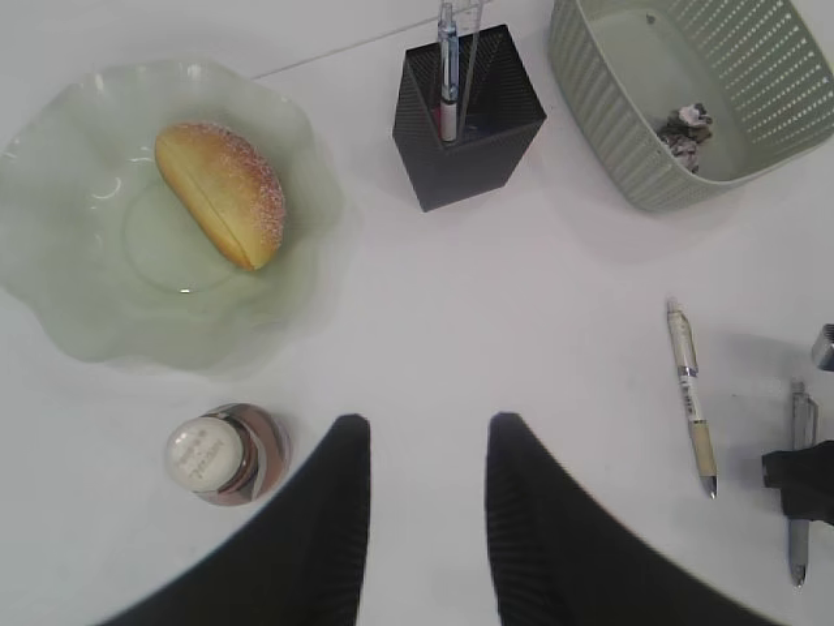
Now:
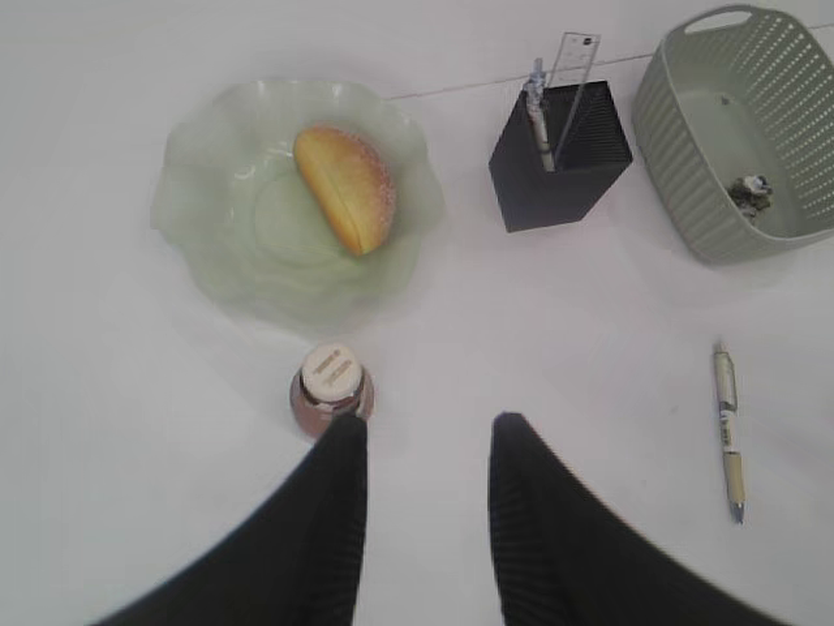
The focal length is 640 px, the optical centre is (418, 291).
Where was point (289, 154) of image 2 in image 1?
[153, 161]
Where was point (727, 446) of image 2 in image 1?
[692, 415]
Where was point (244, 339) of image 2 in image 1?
[135, 387]
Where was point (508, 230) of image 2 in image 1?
[424, 209]
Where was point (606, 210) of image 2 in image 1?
[532, 168]
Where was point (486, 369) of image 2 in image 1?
[419, 374]
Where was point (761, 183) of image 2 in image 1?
[699, 112]
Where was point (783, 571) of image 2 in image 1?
[764, 539]
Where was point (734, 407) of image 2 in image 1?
[694, 371]
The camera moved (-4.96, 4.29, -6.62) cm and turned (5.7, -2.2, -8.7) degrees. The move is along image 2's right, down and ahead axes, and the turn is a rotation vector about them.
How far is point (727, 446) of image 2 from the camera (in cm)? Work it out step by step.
Match in image 1: (692, 415)
Lens distortion: small
With the camera's turn undone = (692, 415) rotated by (-5.7, 2.2, 8.7) degrees = (702, 529)
Parallax in y = 529 − 446 = 83 px
Pixels from centre = 529 − 291 = 238 px
Depth = (focal length × move down − pixels from centre × move ahead) / parallax = (640 × 4.29 − 238 × (-6.62)) / 83 = (2745.6 − (-1575.56)) / 83 = 4321.16 / 83 = 52.1 cm
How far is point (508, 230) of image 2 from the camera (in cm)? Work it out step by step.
Match in image 1: (424, 209)
Lens distortion: small
With the camera's turn undone = (424, 209) rotated by (-5.7, 2.2, 8.7) degrees = (456, 276)
Parallax in x = 456 − 508 = -52 px
Pixels from centre = 456 − 418 = 38 px
Depth = (focal length × move right − pixels from centre × move ahead) / parallax = (640 × (-4.96) − 38 × (-6.62)) / (-52) = (-3174.4 − (-251.56)) / (-52) = -2922.84 / (-52) = 56.2 cm
